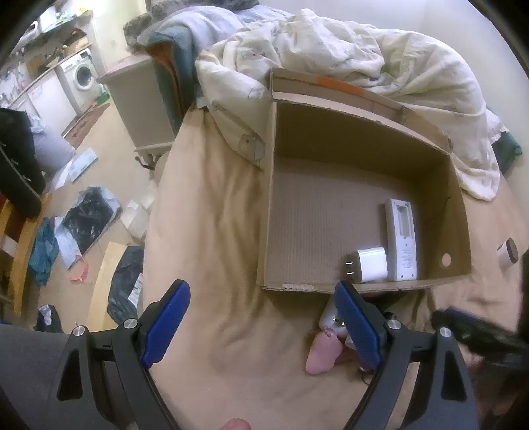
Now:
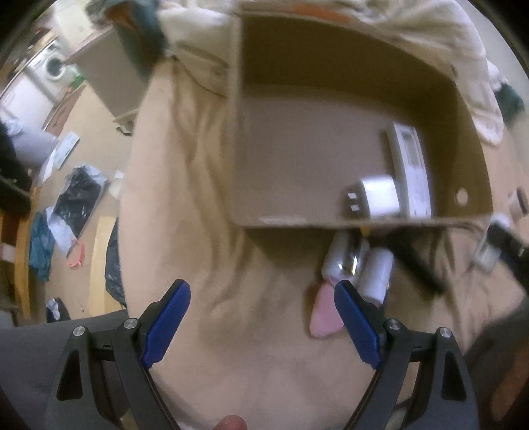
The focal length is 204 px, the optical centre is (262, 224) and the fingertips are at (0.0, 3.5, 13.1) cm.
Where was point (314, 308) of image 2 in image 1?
[310, 350]
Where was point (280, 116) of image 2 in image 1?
[298, 191]
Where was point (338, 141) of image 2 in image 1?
[342, 215]
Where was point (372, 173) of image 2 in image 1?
[368, 242]
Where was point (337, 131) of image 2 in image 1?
[342, 206]
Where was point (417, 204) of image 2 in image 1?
[404, 269]
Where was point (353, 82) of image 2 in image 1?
[360, 160]
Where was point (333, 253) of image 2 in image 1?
[329, 309]
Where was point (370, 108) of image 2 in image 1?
[372, 183]
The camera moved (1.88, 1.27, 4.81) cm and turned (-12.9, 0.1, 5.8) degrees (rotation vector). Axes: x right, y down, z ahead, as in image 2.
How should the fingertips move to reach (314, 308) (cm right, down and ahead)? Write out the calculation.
Same point in image 1: (310, 350)
Lens distortion: too large to triangulate
Estimated depth ≈ 17.5 cm
Right of the camera ≈ 4.8 cm
Down from the camera ≈ 7.8 cm
Offset = (right, down, depth) − fingertips = (4.8, 7.8, 17.5) − (0.0, 3.5, 13.1) = (4.8, 4.3, 4.4) cm
Between the fingers? no
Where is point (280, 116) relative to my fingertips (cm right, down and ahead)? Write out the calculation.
Same point in image 1: (298, 191)
Lens distortion: too large to triangulate
Estimated depth ≈ 20.7 cm
Right of the camera ≈ 2.1 cm
Down from the camera ≈ -12.2 cm
Offset = (right, down, depth) − fingertips = (2.1, -12.2, 20.7) − (0.0, 3.5, 13.1) = (2.1, -15.7, 7.6) cm
Between the fingers? no
